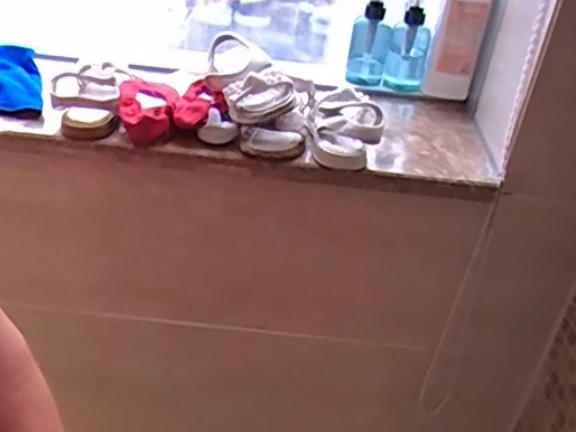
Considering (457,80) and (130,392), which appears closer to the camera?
(457,80)

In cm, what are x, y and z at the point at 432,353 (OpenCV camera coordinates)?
(22.0, 21.0, 99.9)

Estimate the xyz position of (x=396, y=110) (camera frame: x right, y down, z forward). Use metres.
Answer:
(0.154, -0.151, 0.930)

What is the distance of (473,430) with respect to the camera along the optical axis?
1069 millimetres

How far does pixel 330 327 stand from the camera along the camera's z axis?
3.284 feet

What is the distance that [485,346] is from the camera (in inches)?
38.14

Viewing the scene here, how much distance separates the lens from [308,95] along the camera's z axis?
0.816 metres

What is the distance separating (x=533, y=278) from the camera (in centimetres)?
87.6

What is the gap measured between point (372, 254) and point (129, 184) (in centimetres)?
34.0

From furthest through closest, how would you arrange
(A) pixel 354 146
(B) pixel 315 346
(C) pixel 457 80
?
(B) pixel 315 346, (C) pixel 457 80, (A) pixel 354 146

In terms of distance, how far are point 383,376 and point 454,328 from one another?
153 mm

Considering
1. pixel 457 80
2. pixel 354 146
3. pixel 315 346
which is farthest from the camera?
pixel 315 346

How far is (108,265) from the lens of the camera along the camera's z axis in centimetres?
92.3

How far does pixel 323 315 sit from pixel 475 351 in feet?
0.769

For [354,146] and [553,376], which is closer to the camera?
[354,146]

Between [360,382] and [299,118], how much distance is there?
481mm

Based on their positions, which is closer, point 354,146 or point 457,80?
point 354,146

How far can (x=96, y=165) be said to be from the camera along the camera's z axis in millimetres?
790

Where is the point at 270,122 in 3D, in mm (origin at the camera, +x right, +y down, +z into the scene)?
(-20, -110, 762)

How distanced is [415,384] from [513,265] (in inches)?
10.95

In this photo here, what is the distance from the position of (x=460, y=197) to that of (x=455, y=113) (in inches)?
6.48

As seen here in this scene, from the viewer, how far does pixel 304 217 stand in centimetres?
85.9

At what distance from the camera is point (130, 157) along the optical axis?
777mm
